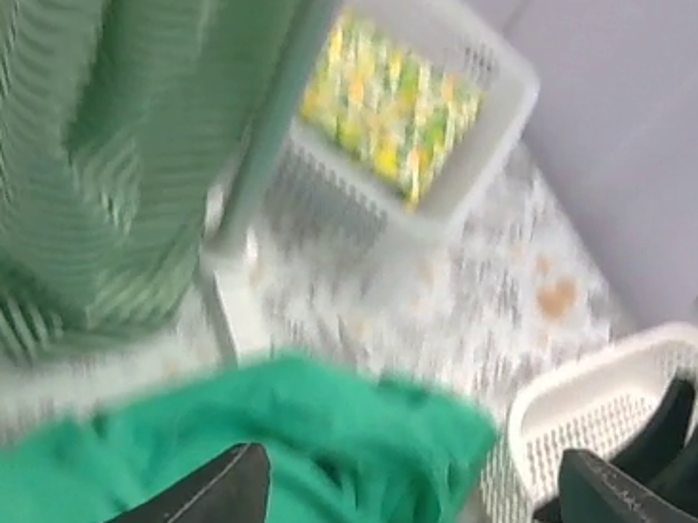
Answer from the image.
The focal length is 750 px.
Question: Along the gripper's forward direction, how far do the fingertips have left to the fabric at pixel x=126, y=33 (cm)? Round it. Tell me briefly.
Answer: 22 cm or so.

Question: need to line the fingers up with the fabric at pixel x=126, y=33, which way, left or right? Tell me briefly.
Answer: I'm going with left.

